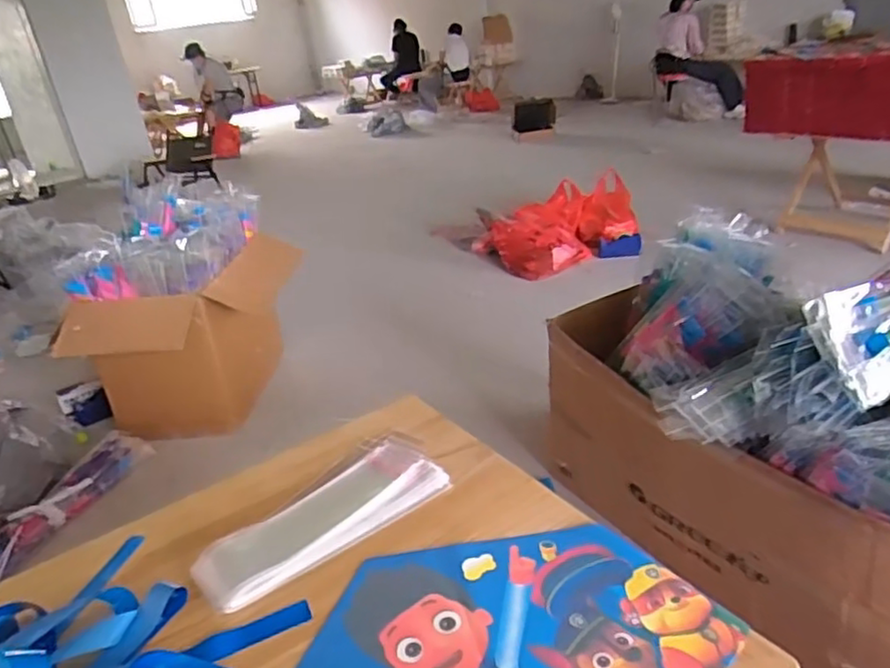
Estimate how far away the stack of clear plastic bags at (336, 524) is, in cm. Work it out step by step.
Edges: (203, 594), (429, 458)
Real size: about 39.9 cm
Size in pixels = sqrt((429 - 203)^2 + (594 - 458)^2) = 264 px
Focal length: about 660 px
Depth = focal length * real size / size in pixels = 660 * 39.9 / 264 = 99.8 cm
